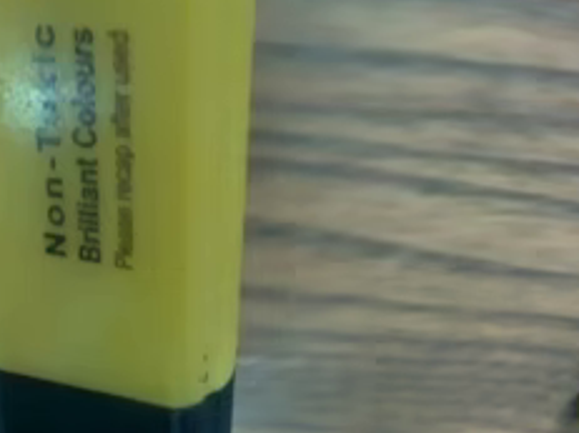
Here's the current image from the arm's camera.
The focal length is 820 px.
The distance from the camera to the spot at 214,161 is 7.1 cm.
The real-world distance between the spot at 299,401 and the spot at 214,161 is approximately 6.1 cm.
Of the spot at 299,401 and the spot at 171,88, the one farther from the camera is the spot at 299,401.
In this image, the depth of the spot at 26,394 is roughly 7.9 cm.
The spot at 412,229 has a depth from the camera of 11.8 cm.
